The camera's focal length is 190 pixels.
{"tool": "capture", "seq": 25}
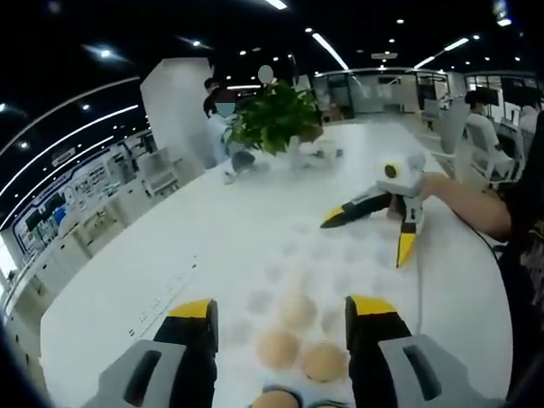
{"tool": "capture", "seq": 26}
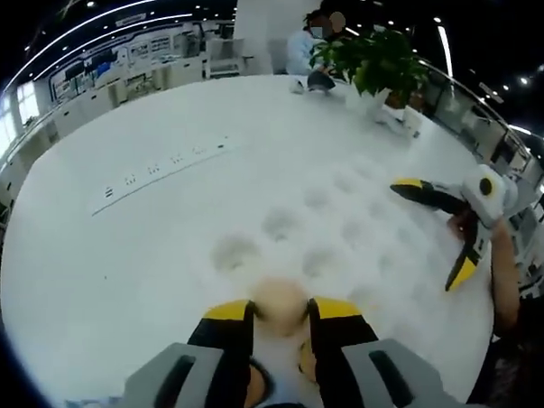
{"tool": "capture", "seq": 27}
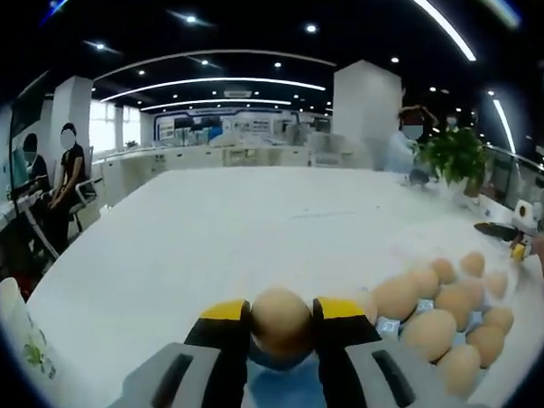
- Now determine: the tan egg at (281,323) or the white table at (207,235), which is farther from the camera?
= white table
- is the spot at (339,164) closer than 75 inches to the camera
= no
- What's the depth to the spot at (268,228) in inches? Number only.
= 12.6
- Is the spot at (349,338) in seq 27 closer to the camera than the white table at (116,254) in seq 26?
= yes
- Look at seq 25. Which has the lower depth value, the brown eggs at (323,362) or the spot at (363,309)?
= spot at (363,309)
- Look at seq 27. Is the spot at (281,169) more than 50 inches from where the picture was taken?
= no
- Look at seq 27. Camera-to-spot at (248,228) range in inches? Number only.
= 12.5
